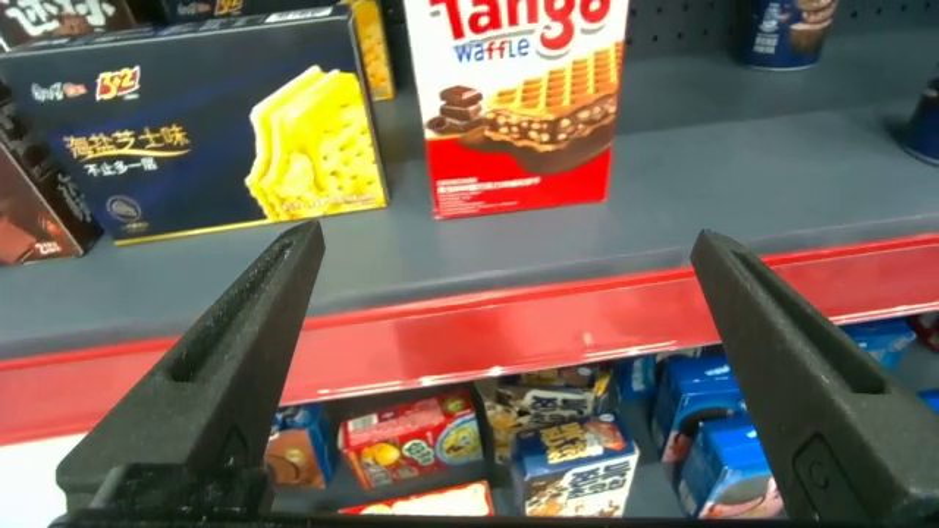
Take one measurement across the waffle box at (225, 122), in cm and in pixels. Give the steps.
Actual size ≈ 17.0 cm
Edges: (51, 147), (368, 103)
Size in the image = √((368 - 51)² + (147 - 103)²) = 320 px
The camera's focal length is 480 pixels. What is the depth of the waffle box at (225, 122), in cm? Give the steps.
Depth = focal length × actual size / size in the image = 480 × 17.0 / 320 = 25.5 cm
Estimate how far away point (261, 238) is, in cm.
28.0
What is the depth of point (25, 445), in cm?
24.2
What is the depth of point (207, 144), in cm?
25.4
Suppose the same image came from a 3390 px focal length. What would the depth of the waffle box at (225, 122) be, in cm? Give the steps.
Depth = focal length × actual size / size in the image = 3390 × 17.0 / 320 = 180.1 cm
